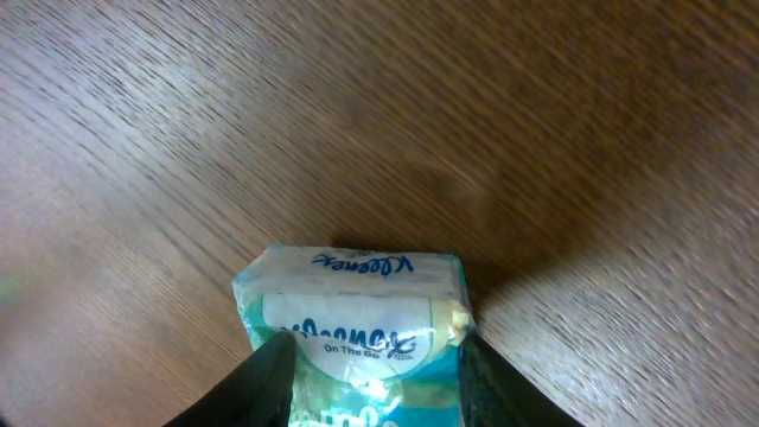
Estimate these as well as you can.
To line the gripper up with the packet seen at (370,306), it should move 0.0 in to the left and 0.8 in up.
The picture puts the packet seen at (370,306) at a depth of 3.2 in.
